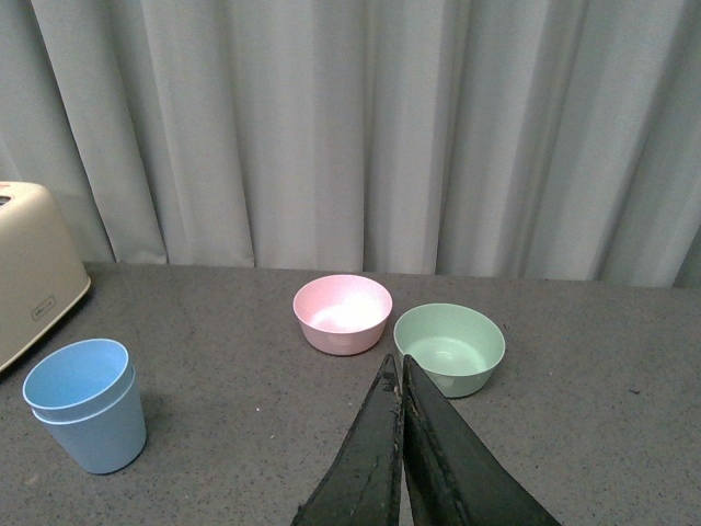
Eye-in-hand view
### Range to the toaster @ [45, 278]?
about 20.9 inches

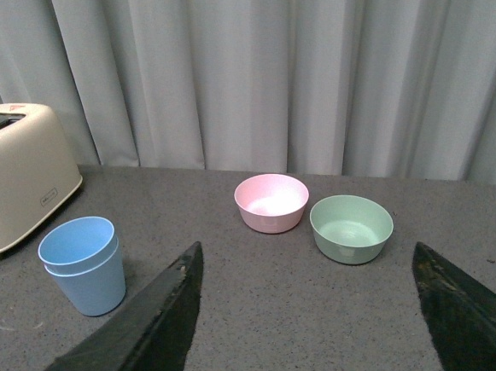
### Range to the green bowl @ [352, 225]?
about 21.5 inches

